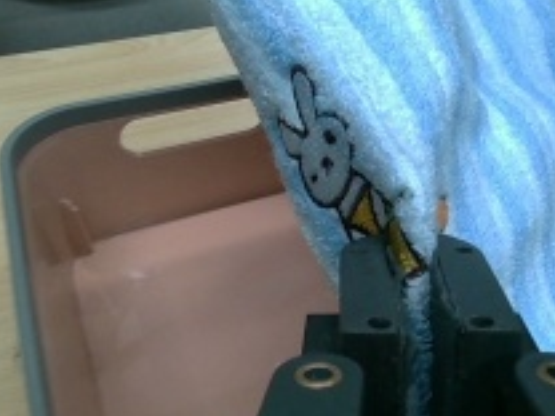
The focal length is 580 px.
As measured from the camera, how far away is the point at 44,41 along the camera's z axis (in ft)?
5.479

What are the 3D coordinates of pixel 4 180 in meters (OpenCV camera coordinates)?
(-0.119, -0.012, 0.271)

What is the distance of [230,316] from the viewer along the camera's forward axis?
32.2 cm

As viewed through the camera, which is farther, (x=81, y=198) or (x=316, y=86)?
(x=81, y=198)

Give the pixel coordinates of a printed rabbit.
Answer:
(321, 158)

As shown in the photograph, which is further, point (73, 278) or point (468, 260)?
point (73, 278)

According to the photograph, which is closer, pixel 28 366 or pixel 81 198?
pixel 28 366

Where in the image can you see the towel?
(473, 102)

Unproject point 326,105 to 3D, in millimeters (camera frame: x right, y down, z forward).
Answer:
(9, -18, 105)

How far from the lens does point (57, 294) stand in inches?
11.04

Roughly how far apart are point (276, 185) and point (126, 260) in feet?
0.342

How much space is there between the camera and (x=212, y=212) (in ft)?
1.245

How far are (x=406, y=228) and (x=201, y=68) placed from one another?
43.3 cm

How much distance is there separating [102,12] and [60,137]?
1613 millimetres

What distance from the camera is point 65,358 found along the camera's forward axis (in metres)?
0.244

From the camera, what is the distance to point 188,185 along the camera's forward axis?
1.192 ft

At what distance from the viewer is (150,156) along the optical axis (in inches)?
13.57

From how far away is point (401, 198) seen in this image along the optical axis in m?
0.100

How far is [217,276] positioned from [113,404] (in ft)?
0.300
